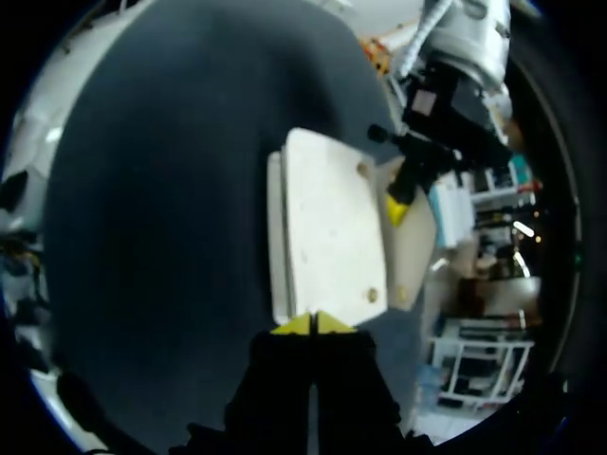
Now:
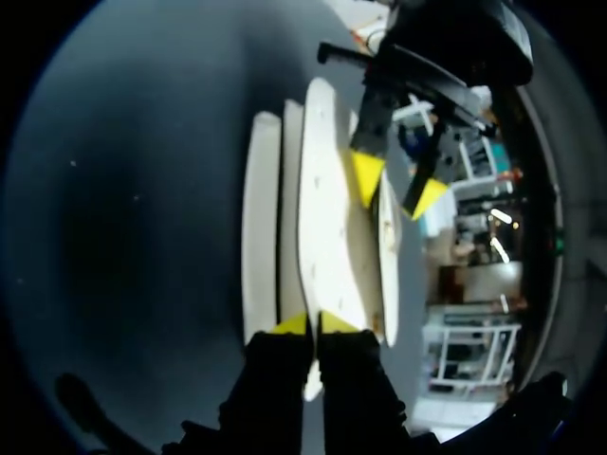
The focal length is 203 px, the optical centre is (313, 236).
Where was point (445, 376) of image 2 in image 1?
[455, 391]
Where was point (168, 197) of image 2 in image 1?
[206, 200]
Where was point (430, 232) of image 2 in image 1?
[448, 243]
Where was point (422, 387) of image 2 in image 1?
[430, 399]
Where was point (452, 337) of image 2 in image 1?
[466, 351]
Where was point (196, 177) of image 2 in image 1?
[225, 188]
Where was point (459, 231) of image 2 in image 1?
[483, 244]
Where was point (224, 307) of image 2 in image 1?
[236, 271]
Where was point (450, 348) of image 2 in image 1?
[463, 362]
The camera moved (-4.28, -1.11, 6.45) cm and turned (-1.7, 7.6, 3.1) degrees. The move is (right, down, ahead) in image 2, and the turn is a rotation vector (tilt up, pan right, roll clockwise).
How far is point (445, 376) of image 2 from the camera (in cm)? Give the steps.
Same point in image 1: (455, 391)
Lens distortion: too large to triangulate
Depth by eye ~ 253.6 cm
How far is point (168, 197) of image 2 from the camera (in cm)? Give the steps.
Same point in image 1: (206, 200)
Lens distortion: too large to triangulate
Depth by eye ~ 9.5 cm
